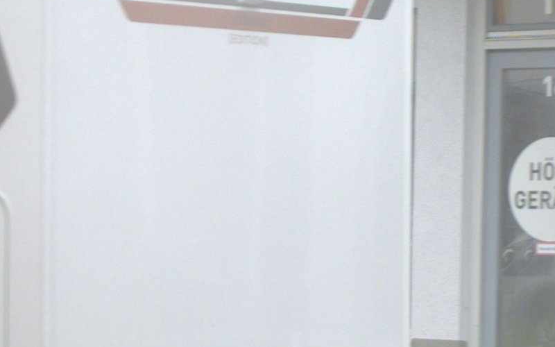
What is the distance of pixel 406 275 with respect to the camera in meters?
8.62

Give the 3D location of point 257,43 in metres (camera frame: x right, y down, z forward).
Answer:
(-0.07, -0.43, 7.89)

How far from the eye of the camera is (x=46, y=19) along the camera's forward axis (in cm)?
743

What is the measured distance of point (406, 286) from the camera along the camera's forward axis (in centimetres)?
866

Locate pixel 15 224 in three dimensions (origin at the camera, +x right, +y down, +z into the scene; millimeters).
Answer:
(-829, 162, 7567)

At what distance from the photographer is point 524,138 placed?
45.6 feet

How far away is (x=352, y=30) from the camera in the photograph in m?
8.36

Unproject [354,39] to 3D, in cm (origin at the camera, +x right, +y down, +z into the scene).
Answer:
(27, -47, 838)

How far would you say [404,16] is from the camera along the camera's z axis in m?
8.61

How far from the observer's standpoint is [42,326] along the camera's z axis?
754cm

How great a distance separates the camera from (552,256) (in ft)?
47.8

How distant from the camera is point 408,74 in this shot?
867cm
